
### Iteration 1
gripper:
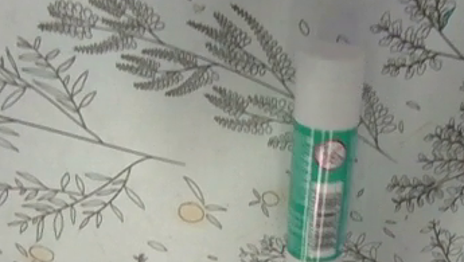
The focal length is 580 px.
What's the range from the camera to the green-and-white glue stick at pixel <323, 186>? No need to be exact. 184 mm

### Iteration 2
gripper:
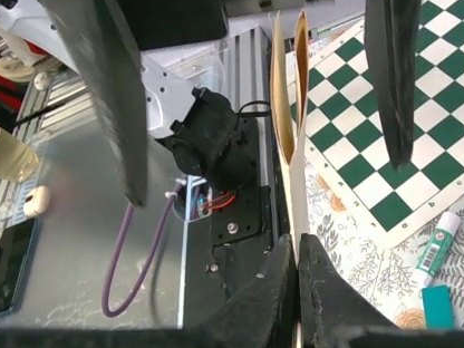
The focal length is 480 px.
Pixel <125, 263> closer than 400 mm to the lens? no
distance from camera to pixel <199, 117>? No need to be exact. 557 mm
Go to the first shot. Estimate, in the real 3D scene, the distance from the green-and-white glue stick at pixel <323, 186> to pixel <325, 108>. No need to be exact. 27 mm
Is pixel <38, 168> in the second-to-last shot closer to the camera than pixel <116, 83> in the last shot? no
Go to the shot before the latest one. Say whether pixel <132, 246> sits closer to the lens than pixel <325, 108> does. no
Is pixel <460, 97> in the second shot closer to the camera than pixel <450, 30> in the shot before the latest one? no
